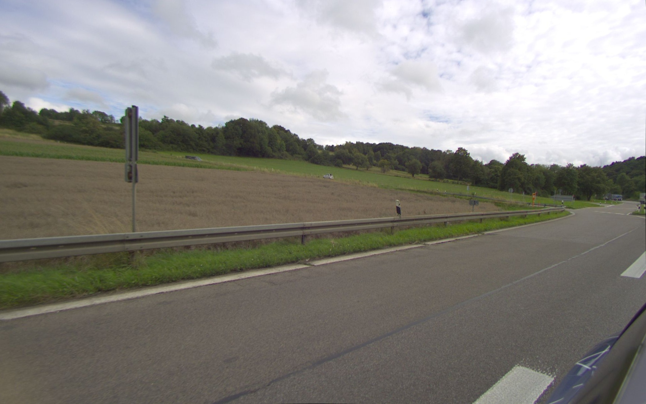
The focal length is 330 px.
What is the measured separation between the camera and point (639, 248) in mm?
10147

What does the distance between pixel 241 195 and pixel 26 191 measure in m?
17.1

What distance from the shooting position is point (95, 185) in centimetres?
3095

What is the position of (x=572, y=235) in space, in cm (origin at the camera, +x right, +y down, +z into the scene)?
(1058, 148, 1390)

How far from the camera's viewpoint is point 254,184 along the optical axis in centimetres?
4982

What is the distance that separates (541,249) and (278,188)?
39.8 m

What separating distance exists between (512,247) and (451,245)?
5.85 feet

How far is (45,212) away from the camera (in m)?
17.3

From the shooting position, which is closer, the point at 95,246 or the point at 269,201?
the point at 95,246

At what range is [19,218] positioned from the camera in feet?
52.6

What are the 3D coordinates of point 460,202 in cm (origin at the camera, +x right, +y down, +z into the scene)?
(2089, 63, 4935)

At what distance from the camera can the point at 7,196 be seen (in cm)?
2120

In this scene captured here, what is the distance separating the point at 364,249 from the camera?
9066 millimetres

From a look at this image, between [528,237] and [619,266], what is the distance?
5338 millimetres

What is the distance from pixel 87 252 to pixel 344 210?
85.5 ft

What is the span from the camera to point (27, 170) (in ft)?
128

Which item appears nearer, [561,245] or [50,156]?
[561,245]

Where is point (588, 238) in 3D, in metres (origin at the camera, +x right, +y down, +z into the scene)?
(10.45, 1.50, 12.93)

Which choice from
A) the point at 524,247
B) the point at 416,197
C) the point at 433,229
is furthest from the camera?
the point at 416,197

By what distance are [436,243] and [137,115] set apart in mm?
8916

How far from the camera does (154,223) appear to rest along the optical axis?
16040mm

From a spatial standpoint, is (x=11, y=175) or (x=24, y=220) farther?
(x=11, y=175)

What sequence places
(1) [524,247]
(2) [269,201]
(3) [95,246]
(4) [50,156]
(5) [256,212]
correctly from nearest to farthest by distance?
(3) [95,246] → (1) [524,247] → (5) [256,212] → (2) [269,201] → (4) [50,156]
